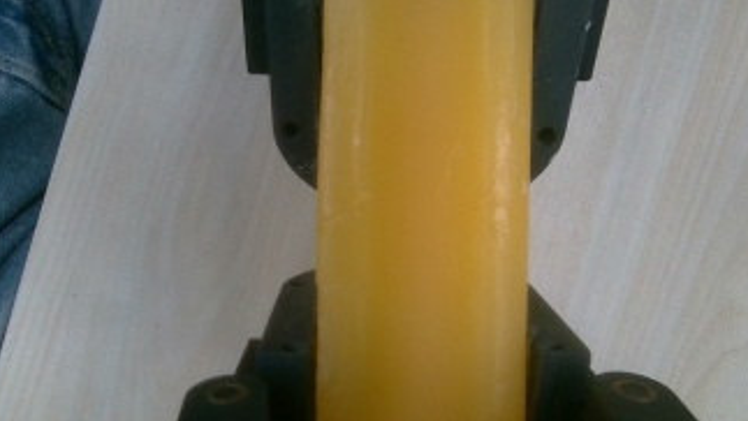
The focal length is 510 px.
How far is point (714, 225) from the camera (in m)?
0.172
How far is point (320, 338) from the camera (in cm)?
7.6
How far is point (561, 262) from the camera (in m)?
0.175
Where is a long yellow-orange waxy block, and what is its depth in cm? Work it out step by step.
Position in the image: (427, 56)
Endpoints: (318, 273), (525, 277)
Apparent size = √((525 - 318)² + (277 - 273)²) = 207 px
True size ≈ 3.0 cm
Depth = focal length · true size / apparent size = 510 · 3.0 / 207 = 7.4 cm
